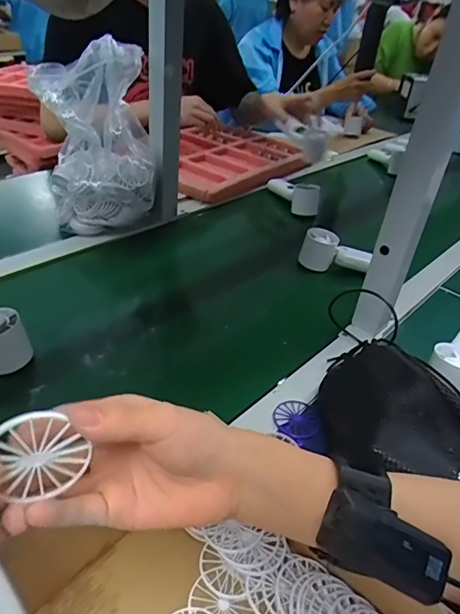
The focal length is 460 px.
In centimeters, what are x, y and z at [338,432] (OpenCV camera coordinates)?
(10.5, 12.1, 44.8)

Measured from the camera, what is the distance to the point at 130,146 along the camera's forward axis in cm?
74.4

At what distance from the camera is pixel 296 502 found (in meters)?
0.280

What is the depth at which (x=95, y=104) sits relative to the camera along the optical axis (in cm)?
75.0

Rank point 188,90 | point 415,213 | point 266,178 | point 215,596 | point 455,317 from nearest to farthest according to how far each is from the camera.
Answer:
point 215,596 < point 415,213 < point 455,317 < point 266,178 < point 188,90

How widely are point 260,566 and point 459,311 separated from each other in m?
0.540

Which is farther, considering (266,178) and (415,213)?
(266,178)

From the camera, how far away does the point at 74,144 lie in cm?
74.5

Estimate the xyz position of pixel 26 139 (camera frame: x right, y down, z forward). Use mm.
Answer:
(-740, -610, 1678)

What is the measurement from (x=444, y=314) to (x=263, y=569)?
520mm

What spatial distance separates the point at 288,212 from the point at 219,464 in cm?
78.7

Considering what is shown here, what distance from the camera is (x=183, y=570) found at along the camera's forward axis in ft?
1.173

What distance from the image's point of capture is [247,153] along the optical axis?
115.5 cm

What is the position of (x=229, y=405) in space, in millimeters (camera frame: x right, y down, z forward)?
(-1, 254, 1193)

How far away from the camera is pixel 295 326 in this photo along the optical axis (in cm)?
105.4

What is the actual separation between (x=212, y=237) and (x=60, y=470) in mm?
878

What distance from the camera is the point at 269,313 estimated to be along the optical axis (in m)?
1.068

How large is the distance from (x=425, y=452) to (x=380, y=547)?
193mm

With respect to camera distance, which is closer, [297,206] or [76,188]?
[76,188]

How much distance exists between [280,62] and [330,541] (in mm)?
1429

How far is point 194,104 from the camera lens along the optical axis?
110.0 centimetres

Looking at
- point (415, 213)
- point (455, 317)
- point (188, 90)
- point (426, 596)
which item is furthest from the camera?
point (188, 90)

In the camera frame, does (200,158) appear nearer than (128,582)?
No
